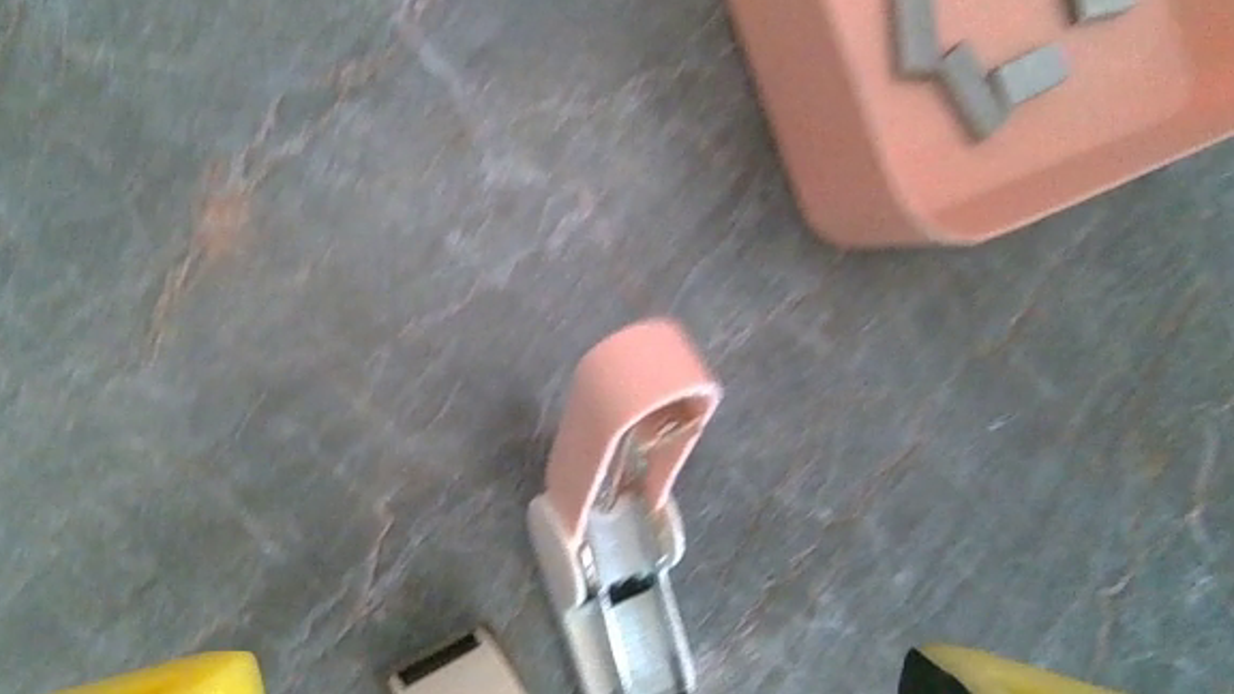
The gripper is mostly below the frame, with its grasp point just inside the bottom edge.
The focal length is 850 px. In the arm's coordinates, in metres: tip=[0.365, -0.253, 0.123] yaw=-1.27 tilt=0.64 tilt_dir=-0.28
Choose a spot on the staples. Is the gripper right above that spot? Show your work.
Staples: pixel (975, 67)
Where the gripper would land: (409, 566)
Error right in the image ≈ 0.162 m
Error up in the image ≈ 0.135 m
Image right, in the arm's axes = (cos(yaw), sin(yaw)) = (cos(-1.27), sin(-1.27)) = (0.296, -0.955)
Image up, in the arm's axes = (-sin(yaw), cos(yaw)) = (0.955, 0.296)
Move = error right * image right + error up * image up = 0.162 * (0.296, -0.955) + 0.135 * (0.955, 0.296) = (0.177, -0.115) m
Target = tip + move = (0.365, -0.253) + (0.177, -0.115) = (0.542, -0.368) m
Length of the move = sqrt(0.177^2 + (-0.115)^2) = 0.211 m
Lined up (within 0.02 m)? 0.211 >= 0.02, so no
